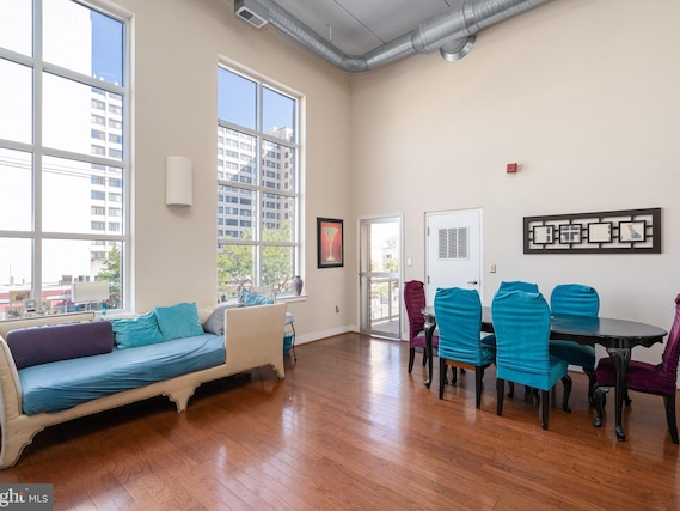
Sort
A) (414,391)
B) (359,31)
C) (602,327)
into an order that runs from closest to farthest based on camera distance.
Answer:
(602,327) → (414,391) → (359,31)

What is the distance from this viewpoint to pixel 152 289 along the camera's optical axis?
3983 millimetres

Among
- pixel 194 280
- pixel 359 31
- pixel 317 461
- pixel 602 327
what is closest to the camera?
pixel 317 461

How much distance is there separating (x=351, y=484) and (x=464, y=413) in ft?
4.50

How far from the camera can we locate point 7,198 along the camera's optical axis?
3.28 metres

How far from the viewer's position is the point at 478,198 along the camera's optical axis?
4.90 meters

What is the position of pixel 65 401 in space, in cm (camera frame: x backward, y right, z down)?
(-254, -195, 104)

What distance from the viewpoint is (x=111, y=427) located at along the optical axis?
291 cm

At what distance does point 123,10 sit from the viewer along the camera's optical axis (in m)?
3.79

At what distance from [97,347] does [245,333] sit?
4.25ft

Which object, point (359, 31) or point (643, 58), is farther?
point (359, 31)

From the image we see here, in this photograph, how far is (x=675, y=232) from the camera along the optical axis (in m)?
3.53

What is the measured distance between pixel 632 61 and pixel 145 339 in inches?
238

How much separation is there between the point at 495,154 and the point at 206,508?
4.90 metres

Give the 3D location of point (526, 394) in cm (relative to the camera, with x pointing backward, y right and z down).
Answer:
(-344, 189, 140)

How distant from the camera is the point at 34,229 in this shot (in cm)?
338

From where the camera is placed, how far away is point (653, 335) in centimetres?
257

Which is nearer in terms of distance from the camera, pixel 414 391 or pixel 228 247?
pixel 414 391

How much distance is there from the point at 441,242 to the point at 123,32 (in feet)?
15.6

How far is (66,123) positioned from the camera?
3600mm

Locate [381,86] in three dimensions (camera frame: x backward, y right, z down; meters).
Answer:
(-6.05, 0.74, -2.94)

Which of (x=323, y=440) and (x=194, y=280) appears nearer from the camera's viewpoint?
(x=323, y=440)

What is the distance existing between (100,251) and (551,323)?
4.56 meters
